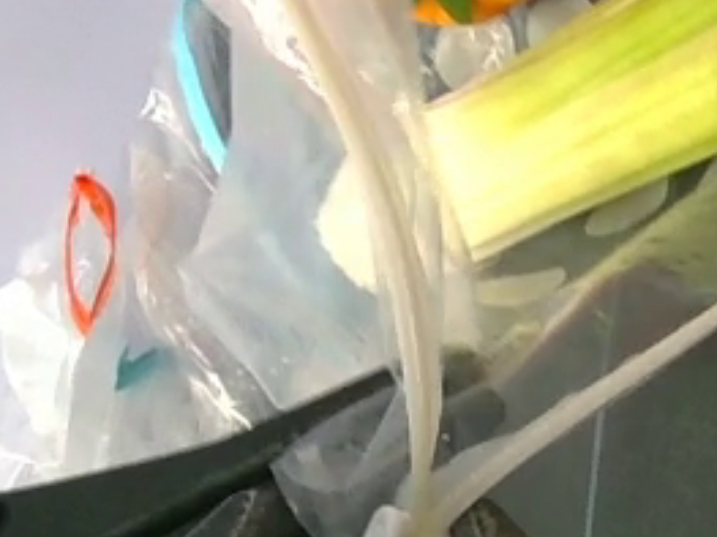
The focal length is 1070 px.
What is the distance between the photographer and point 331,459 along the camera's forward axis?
160mm

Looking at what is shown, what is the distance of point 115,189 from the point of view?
0.571 meters

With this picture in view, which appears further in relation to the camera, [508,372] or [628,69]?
[628,69]

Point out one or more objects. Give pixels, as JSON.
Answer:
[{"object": "zipper", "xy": [415, 372]}]

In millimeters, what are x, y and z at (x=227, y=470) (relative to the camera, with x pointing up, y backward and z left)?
(-32, -165, 20)

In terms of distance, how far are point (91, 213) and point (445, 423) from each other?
0.427 meters

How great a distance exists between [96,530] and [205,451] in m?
0.021

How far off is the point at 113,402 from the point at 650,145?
35.4cm

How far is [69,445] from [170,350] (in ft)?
0.235

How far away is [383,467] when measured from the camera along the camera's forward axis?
0.505ft

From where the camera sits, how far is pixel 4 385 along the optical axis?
520 mm

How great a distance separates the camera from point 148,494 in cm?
16.5

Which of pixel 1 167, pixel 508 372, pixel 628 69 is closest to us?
pixel 508 372

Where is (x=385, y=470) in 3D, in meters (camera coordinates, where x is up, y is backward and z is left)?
(-0.029, -0.153, -0.004)

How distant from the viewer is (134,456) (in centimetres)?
53.1

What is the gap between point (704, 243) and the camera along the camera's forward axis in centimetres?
20.1

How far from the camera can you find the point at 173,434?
546 mm
